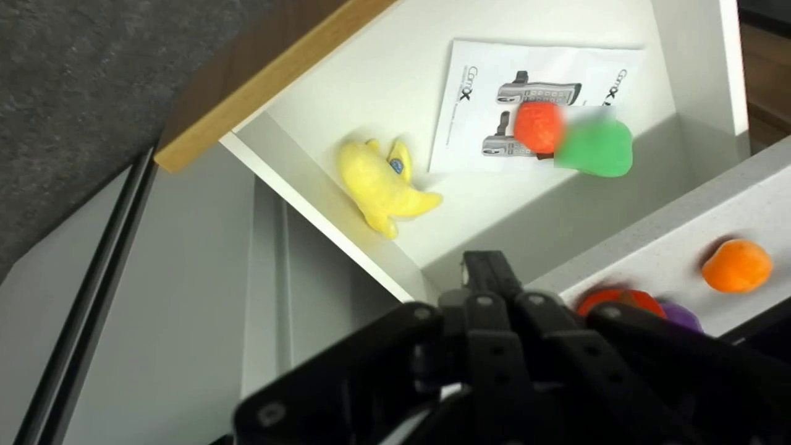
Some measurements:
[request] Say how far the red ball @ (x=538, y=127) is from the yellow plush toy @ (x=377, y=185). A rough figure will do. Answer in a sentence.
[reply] The actual distance between the red ball and the yellow plush toy is close to 18 centimeters.
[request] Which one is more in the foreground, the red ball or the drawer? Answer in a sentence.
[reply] In the depth comparison of the red ball and the drawer, the closer one is the red ball.
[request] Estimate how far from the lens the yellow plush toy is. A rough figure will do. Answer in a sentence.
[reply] The estimated depth of the yellow plush toy from the camera is 48 centimeters.
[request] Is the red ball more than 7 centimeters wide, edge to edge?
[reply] No.
